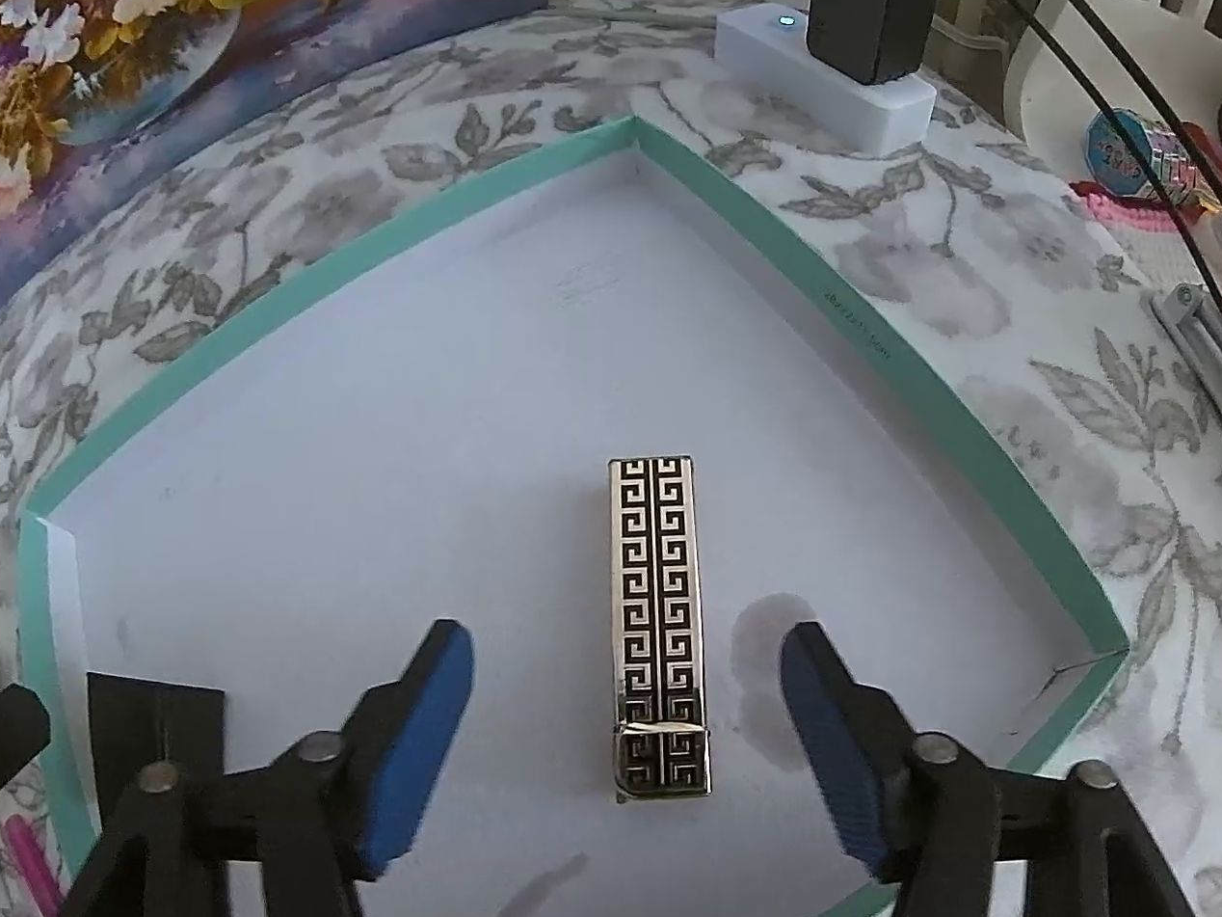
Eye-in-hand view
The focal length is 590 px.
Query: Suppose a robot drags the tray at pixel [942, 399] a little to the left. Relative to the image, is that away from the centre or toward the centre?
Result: Toward the centre
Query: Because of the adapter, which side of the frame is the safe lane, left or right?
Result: Left
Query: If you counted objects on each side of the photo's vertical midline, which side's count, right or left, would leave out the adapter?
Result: Left
